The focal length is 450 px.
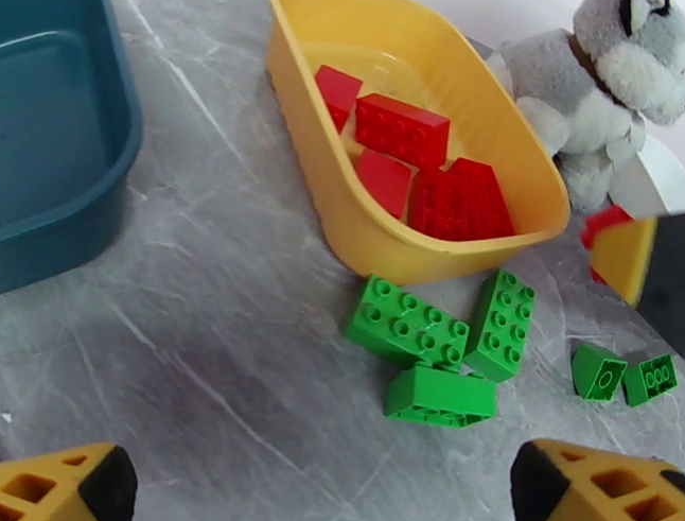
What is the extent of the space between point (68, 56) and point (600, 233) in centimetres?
35.5

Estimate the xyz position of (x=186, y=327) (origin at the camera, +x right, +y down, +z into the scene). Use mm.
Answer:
(-75, 32, 204)

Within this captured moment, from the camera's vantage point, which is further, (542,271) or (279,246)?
(542,271)

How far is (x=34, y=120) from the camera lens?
0.729 feet

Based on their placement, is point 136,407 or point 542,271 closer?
point 136,407

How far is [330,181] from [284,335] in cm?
8.0

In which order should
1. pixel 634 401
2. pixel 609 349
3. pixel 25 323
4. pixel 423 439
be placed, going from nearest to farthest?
pixel 25 323
pixel 423 439
pixel 634 401
pixel 609 349

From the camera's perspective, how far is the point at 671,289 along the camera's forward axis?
0.13 meters

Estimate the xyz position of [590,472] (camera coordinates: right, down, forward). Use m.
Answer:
(0.050, 0.042, 0.070)

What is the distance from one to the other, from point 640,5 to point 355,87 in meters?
0.21

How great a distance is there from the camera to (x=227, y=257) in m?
0.23

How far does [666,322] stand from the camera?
0.424 ft

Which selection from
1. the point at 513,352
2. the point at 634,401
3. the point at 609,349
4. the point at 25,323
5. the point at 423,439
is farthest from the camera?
the point at 609,349

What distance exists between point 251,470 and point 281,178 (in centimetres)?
16.8

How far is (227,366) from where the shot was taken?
20.3 centimetres

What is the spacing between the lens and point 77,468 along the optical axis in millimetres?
71

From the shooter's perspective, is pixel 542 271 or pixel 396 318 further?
pixel 542 271

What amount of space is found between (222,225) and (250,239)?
0.058 ft

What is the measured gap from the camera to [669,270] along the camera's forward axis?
0.13 metres

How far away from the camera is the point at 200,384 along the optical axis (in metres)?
0.19

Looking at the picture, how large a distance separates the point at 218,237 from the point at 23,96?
18.1cm

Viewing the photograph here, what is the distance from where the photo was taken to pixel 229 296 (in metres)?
0.22

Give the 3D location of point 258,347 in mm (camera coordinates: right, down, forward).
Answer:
(-41, 42, 213)
